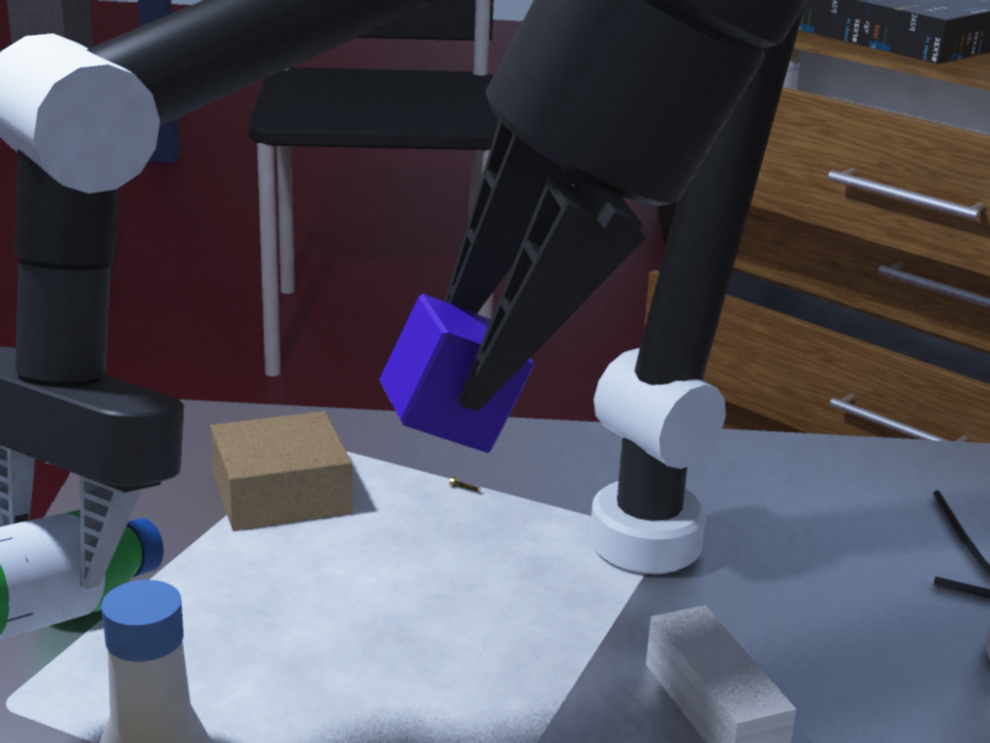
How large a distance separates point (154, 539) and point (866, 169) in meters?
1.011

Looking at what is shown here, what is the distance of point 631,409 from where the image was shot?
3.141 ft

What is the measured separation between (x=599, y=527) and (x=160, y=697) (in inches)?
19.19

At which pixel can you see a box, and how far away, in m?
[281, 470], 1.016 m

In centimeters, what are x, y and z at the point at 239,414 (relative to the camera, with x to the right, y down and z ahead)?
(-21.1, 3.5, 118.2)

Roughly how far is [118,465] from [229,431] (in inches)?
15.75

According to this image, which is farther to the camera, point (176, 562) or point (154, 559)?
point (176, 562)

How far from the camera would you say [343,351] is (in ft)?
8.844

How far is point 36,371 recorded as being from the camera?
69.2 centimetres

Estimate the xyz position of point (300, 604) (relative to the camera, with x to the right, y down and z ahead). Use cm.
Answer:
(-12.9, 15.3, 94.7)

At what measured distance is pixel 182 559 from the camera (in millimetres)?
988

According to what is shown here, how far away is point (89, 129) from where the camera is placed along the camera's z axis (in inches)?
26.01

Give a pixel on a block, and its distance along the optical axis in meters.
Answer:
(716, 680), 0.835 meters

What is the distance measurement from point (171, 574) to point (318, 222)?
2.391 m

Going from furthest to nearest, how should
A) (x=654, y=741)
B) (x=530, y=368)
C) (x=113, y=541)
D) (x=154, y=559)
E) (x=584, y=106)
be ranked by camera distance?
(x=654, y=741)
(x=154, y=559)
(x=113, y=541)
(x=530, y=368)
(x=584, y=106)

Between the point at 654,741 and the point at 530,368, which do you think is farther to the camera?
the point at 654,741

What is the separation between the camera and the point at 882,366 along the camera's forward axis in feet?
5.589

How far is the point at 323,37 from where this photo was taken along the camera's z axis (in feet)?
2.359

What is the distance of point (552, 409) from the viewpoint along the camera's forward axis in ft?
8.259
